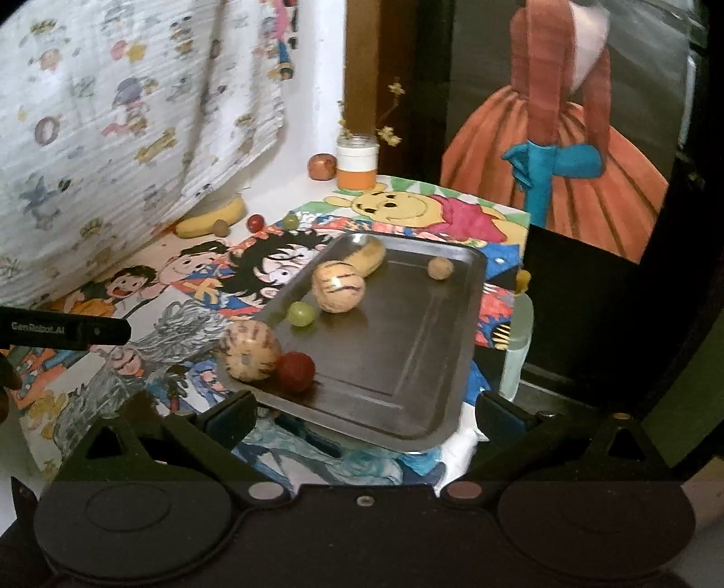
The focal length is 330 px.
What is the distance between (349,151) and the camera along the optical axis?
1.899 feet

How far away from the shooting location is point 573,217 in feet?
2.320

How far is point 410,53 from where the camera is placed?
0.641 meters

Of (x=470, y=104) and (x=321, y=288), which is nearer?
(x=321, y=288)

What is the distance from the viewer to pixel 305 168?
0.703m

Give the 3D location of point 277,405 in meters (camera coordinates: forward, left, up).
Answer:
(0.233, 0.064, -0.067)

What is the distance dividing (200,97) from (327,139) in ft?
1.178

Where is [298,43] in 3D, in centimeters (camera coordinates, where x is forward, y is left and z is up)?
(51.9, 13.7, 54.7)

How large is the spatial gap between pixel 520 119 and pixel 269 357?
30.25 inches

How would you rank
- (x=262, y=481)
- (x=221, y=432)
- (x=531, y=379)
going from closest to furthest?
(x=262, y=481) → (x=221, y=432) → (x=531, y=379)

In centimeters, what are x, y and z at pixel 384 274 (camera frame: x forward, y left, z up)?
(39.6, -2.2, 4.4)

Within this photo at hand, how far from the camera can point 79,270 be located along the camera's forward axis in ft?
1.046

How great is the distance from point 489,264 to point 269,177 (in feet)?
1.507

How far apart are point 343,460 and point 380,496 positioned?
0.585 ft

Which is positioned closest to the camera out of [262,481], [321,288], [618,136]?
[262,481]

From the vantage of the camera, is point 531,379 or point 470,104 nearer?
point 470,104

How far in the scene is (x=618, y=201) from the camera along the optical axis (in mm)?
620

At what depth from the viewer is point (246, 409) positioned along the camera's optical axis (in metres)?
0.113

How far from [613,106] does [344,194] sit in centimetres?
65.7

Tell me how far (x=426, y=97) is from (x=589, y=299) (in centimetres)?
69.7

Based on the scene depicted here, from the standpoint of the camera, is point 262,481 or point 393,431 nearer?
point 262,481

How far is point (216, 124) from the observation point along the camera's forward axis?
44.3cm

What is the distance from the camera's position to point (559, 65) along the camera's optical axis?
517 mm
